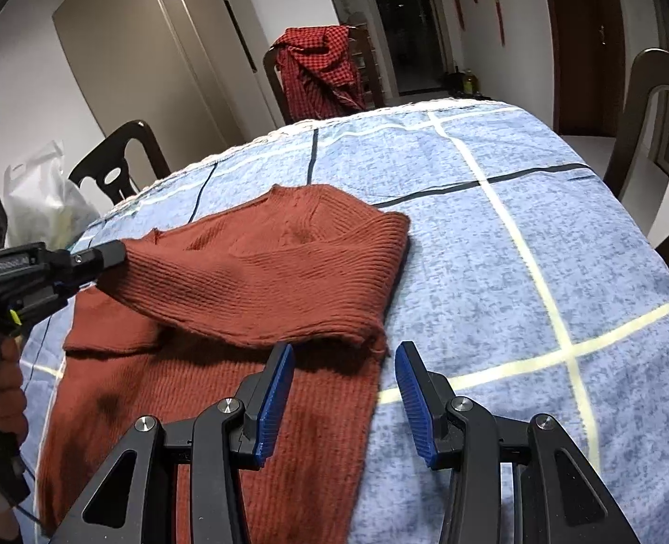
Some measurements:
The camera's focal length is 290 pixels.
Locate the red checked garment and estimate the distance from the camera (centimeters). Answer 'can't see it' if you can't see it.
(321, 64), 80.2 centimetres
